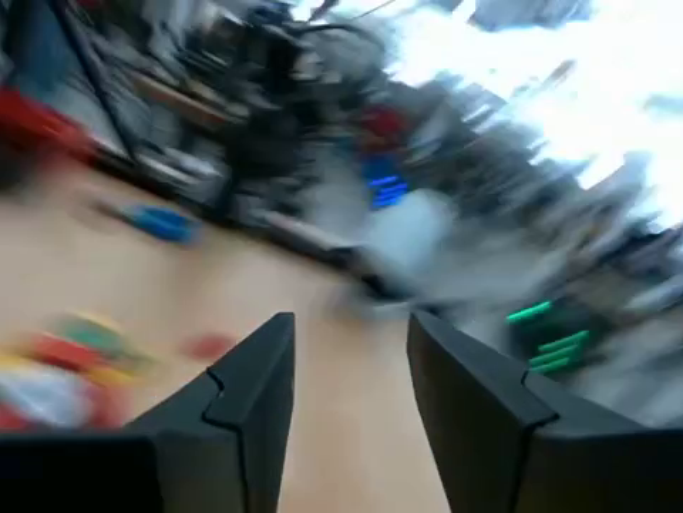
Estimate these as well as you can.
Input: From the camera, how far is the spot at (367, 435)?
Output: 41.3 centimeters
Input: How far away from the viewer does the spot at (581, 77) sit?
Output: 270.1 centimeters
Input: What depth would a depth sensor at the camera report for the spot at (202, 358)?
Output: 40.8 centimeters
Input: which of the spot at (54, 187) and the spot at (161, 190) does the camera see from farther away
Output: the spot at (161, 190)
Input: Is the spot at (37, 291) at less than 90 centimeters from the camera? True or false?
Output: true
